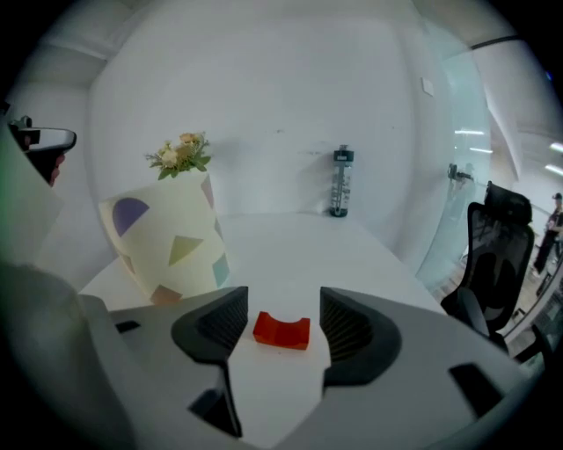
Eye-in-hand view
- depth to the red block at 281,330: 13.2 cm
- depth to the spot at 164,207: 11.2 cm
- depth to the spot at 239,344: 12.8 cm
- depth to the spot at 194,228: 14.9 cm
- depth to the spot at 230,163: 45.5 cm
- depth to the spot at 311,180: 48.2 cm
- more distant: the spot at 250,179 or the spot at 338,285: the spot at 250,179
